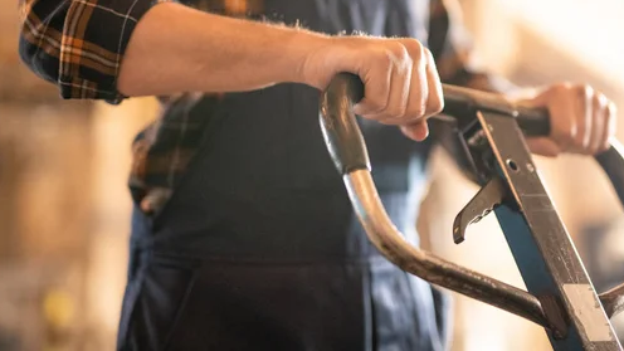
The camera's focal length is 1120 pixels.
Q1. narrower than 2 centimetres, the black rubber grip at (344, 123)? Return a boolean.
A1. false

Q2. For my lab report, what is the width of the metal lever at (477, 208)?
A2. The metal lever at (477, 208) is approximately 2.1 centimetres in width.

Q3. What depth does the camera see the curved metal handlebar at (458, 274) at?
A3. The camera sees the curved metal handlebar at (458, 274) at a depth of 94.7 centimetres.

